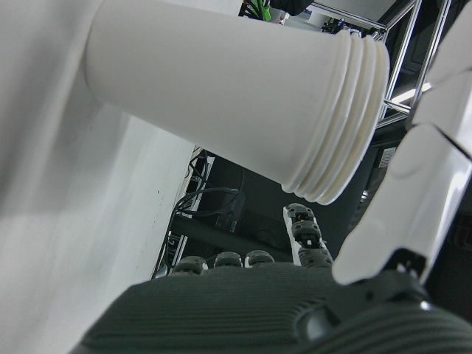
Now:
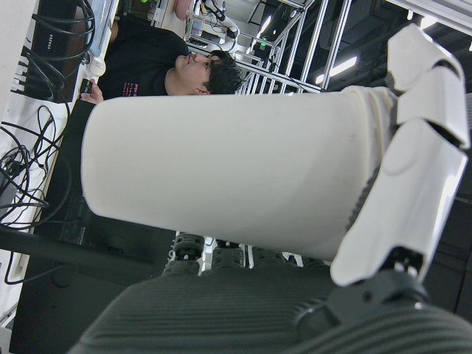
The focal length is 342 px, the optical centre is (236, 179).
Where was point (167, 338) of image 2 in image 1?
on the gripper
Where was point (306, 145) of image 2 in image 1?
out of view
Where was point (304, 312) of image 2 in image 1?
on the gripper
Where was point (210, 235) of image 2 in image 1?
out of view
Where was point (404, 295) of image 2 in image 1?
on the gripper
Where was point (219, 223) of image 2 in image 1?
out of view
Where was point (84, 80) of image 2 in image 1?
hidden
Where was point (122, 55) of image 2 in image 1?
hidden
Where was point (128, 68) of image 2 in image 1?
hidden
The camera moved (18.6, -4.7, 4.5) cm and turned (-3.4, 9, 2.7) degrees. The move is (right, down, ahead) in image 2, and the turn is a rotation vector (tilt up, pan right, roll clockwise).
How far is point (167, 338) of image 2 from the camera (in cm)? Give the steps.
In image 1: it moves with the camera, so can't triangulate
Depth ≈ 7.6 cm
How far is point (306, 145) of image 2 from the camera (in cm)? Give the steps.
In image 1: out of view, so can't triangulate
Depth ≈ 11.4 cm
